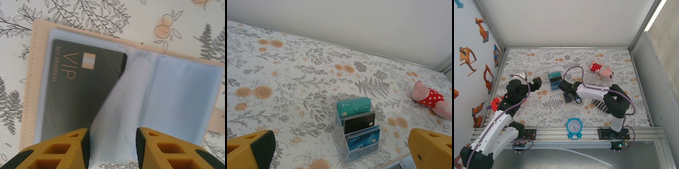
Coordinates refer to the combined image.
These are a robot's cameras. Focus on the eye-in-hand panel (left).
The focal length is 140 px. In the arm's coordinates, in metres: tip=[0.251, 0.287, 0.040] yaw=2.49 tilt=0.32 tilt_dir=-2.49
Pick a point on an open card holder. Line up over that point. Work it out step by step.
Open card holder: at (183, 95)
Spot straight below the gripper: (111, 125)
Offset right in the image: about 0.063 m
Offset up in the image: about 0.020 m
Image right, in the arm's axes = (cos(yaw), sin(yaw)) = (cos(2.49), sin(2.49)) = (-0.795, 0.606)
Image up, in the arm's axes = (-sin(yaw), cos(yaw)) = (-0.606, -0.795)
Move = offset right * image right + offset up * image up = 0.063 * (-0.795, 0.606) + 0.020 * (-0.606, -0.795) = (-0.062, 0.022) m
New position = tip + move = (0.251, 0.287) + (-0.062, 0.022) = (0.189, 0.309) m
Length of the move = sqrt((-0.062)^2 + 0.022^2) = 0.066 m
Already lined up (within 0.02 m)? 0.066 >= 0.02, so no
